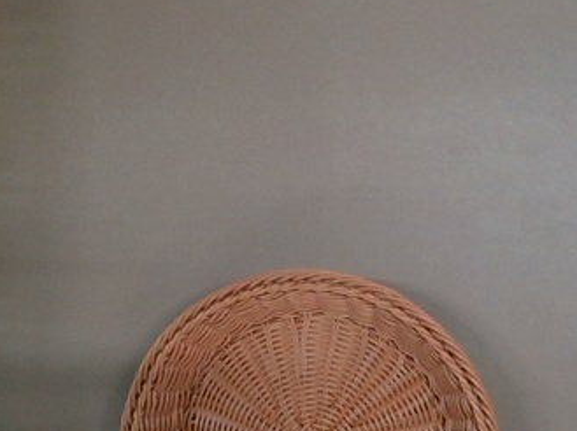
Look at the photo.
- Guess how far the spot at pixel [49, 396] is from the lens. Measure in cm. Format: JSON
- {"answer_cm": 59.4}
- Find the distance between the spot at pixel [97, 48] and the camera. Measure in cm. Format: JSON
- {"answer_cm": 60.1}
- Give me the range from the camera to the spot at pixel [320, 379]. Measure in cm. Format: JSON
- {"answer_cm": 54.7}
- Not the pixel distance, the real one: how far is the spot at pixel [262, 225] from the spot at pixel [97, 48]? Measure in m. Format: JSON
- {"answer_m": 0.210}
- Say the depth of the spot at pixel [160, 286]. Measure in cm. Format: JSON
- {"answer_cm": 58.3}
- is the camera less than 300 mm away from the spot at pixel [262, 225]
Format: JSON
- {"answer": false}
